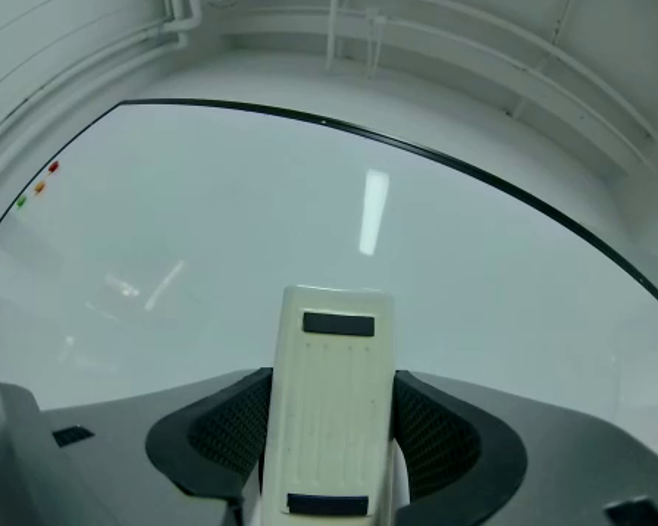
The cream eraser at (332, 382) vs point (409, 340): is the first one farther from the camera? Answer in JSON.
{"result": false}

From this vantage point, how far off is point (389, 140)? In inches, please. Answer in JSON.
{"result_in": 8.6}

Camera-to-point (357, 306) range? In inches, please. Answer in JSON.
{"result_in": 3.9}

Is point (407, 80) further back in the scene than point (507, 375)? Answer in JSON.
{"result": true}

